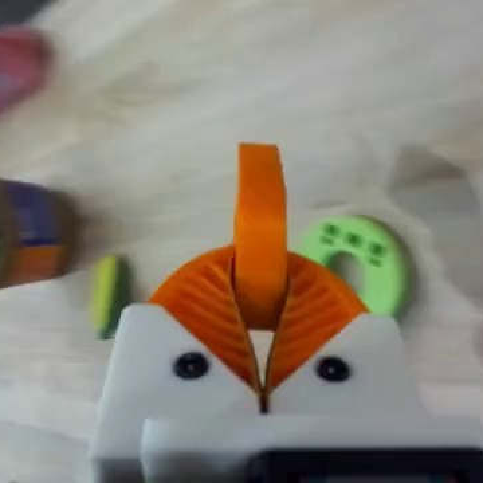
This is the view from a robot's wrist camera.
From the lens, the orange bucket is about 544 millimetres away.
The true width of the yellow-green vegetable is 43 millimetres.
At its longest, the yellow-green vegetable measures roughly 92 millimetres.
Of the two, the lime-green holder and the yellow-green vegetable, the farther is the yellow-green vegetable.
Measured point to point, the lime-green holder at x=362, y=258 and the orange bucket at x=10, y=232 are 397 millimetres apart.
